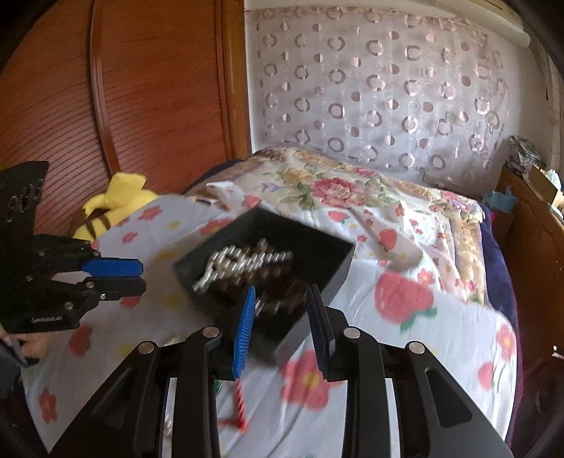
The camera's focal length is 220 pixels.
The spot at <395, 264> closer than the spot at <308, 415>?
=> No
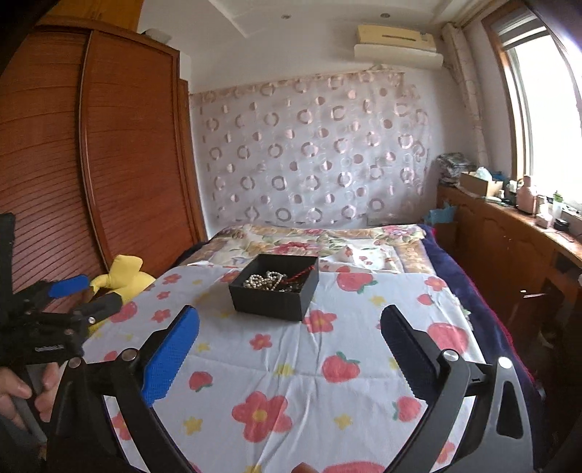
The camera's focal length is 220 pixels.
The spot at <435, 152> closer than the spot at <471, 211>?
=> No
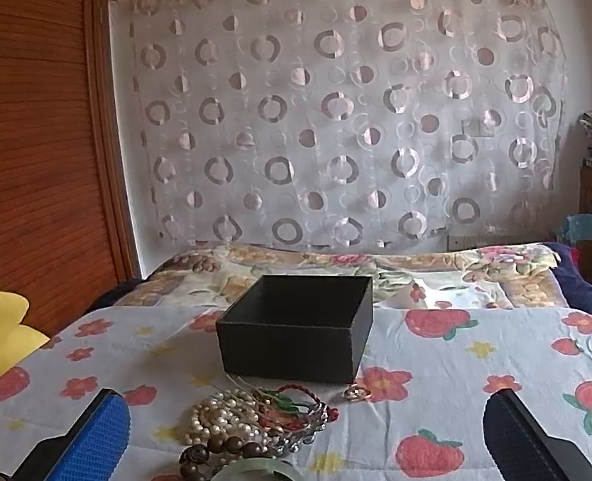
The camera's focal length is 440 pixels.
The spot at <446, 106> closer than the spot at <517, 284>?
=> No
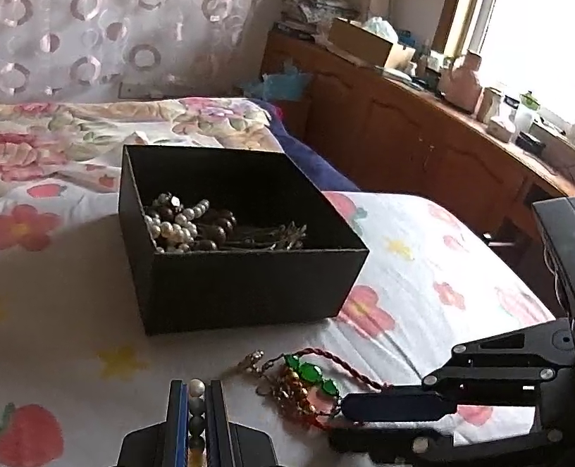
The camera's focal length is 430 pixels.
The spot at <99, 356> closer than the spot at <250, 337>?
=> Yes
